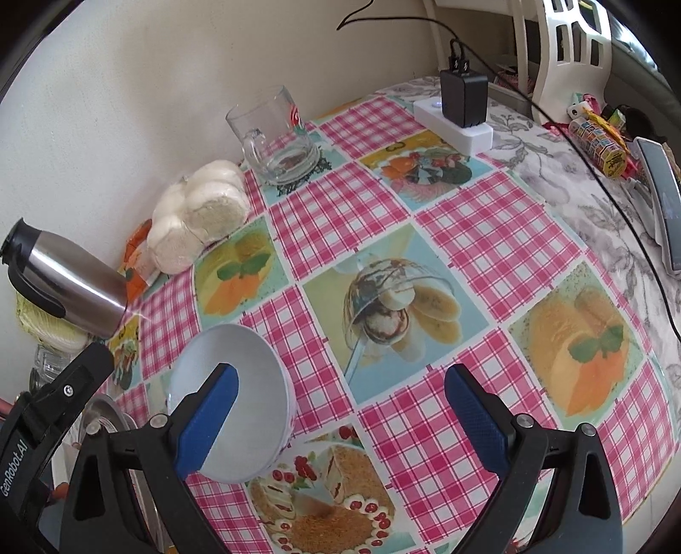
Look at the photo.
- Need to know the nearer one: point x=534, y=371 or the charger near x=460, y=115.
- point x=534, y=371
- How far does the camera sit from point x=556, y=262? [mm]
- approx. 165 millimetres
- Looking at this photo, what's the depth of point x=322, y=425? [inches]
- approx. 7 inches
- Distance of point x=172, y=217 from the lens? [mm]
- approx. 251 millimetres
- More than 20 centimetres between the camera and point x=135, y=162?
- yes
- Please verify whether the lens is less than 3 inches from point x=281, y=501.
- no
